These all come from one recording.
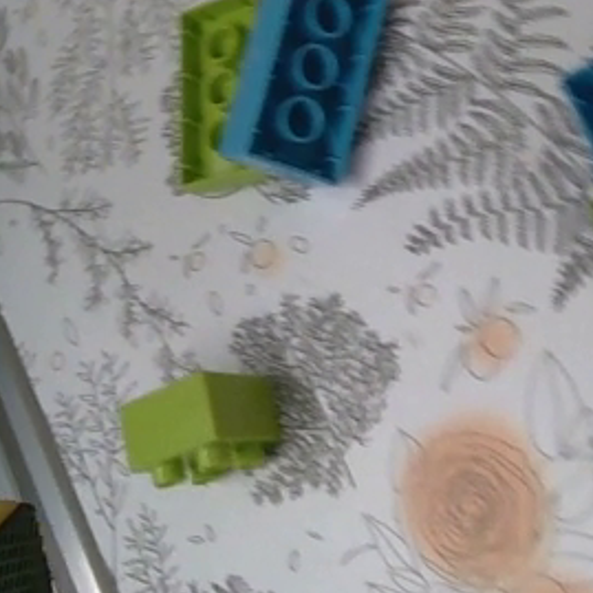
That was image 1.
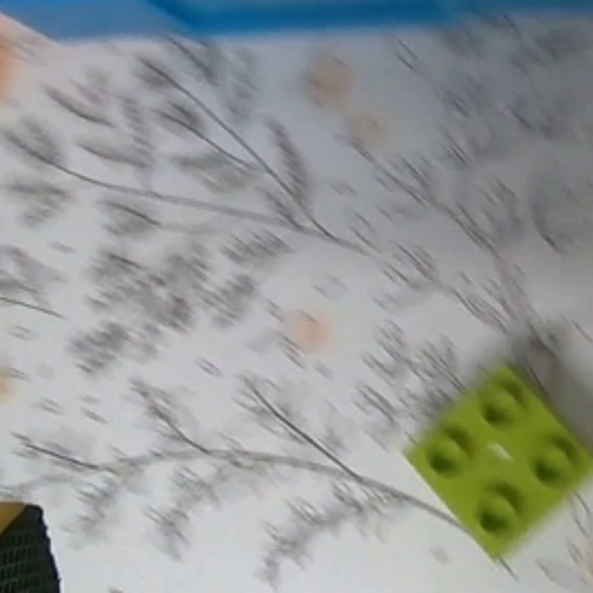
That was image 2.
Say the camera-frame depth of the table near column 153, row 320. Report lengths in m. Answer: 0.238 m
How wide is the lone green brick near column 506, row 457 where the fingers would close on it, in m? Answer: 0.032 m
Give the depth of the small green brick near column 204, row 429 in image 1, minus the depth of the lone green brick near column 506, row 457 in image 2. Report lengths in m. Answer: 0.040 m
